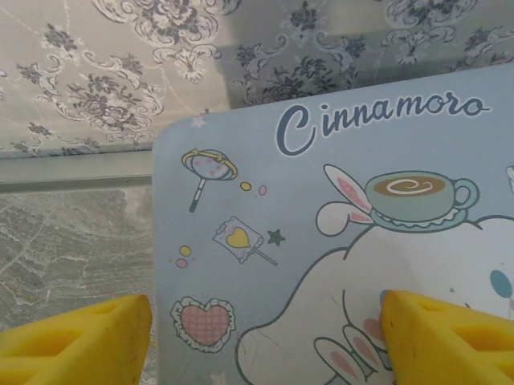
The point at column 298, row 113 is 0 mm above the table.
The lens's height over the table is 102 mm.
